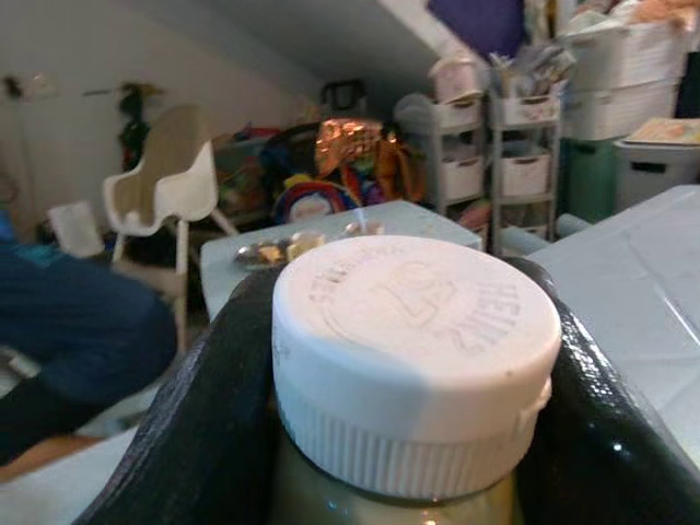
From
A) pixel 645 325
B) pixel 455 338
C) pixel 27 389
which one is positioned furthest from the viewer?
pixel 27 389

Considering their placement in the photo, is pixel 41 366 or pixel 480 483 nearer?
pixel 480 483

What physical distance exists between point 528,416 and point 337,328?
3.1 centimetres

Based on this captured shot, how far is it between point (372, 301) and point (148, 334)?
1.064 m

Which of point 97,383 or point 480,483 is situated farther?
point 97,383

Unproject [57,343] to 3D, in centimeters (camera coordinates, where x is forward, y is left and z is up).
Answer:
(90.3, 59.5, -17.7)

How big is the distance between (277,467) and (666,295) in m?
0.361

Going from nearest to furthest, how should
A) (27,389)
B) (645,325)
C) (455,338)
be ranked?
(455,338), (645,325), (27,389)

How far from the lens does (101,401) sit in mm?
938

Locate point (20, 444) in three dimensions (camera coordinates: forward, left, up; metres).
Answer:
(0.864, 0.639, -0.364)

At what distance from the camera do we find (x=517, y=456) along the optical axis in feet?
0.217

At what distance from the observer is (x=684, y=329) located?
11.34 inches

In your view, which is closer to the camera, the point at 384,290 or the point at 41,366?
the point at 384,290

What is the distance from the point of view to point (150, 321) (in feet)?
3.376

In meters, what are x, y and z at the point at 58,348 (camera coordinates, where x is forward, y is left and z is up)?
(0.906, 0.595, -0.186)

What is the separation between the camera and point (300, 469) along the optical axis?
0.203 ft

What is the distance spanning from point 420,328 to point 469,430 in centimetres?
1.6

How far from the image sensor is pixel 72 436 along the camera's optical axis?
3.042ft

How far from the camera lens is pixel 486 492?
6.7 cm

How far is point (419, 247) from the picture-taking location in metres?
0.072

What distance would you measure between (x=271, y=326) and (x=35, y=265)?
41.41 inches

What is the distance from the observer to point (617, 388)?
63 millimetres
